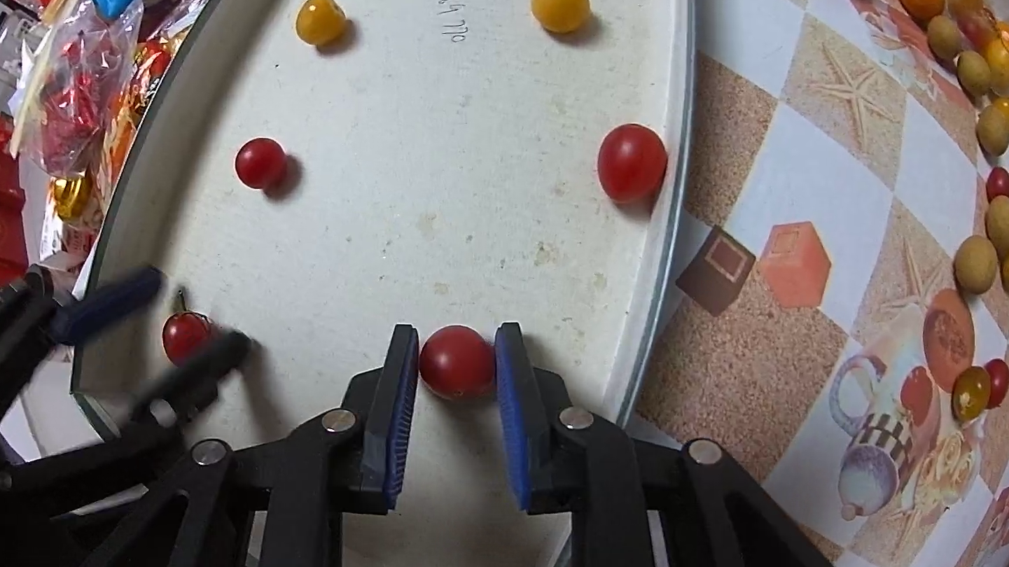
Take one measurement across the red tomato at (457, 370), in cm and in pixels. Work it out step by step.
Real size ≈ 2.0 cm
Endpoints: (457, 325), (457, 397)
Size in the image = 397 - 325 = 72 px
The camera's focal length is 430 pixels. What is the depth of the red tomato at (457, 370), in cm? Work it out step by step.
Distance from the camera = focal length · real size / size in the image = 430 · 2.0 / 72 = 11.9 cm
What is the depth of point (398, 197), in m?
0.15
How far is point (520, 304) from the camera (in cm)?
12.9
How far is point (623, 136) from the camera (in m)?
0.12
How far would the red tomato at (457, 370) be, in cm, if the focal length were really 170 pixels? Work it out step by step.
Distance from the camera = focal length · real size / size in the image = 170 · 2.0 / 72 = 4.7 cm
